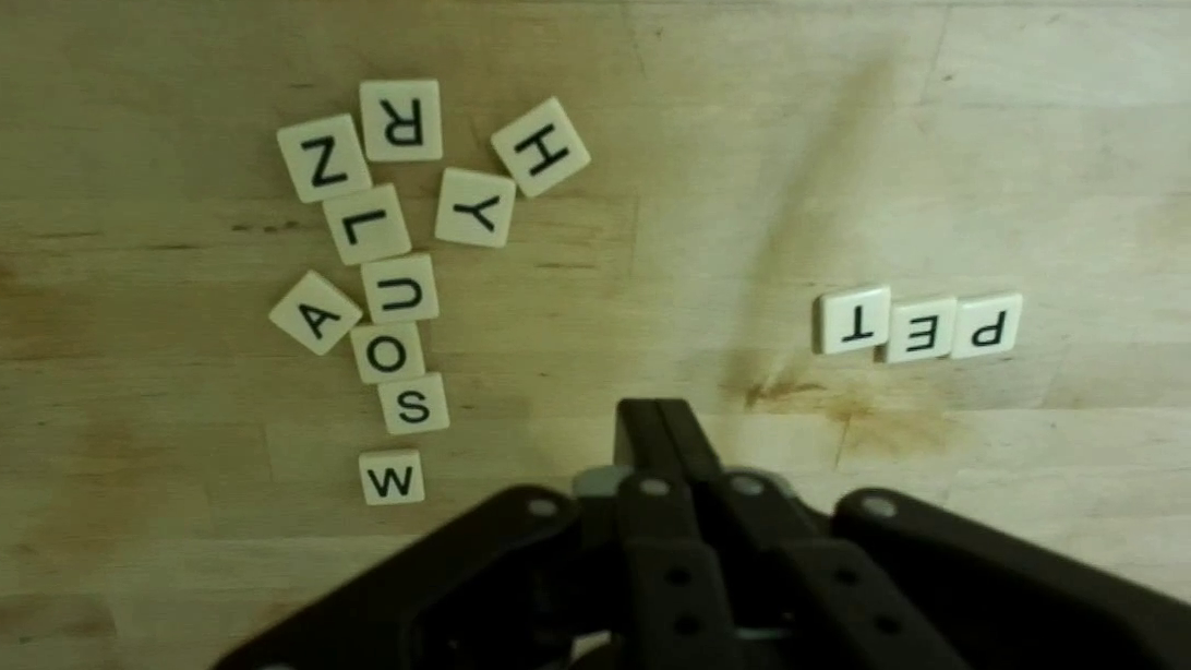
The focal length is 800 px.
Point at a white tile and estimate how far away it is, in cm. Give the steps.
Pixel: (539, 146)
Opposite edges: (508, 169), (574, 128)
Size in the image = √((574 - 508)² + (169 - 128)²) = 78 px
Real size ≈ 1.9 cm
Depth = focal length · real size / size in the image = 800 · 1.9 / 78 = 19.5 cm
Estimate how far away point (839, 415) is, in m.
0.250
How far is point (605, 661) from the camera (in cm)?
9.2
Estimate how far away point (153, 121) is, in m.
0.193
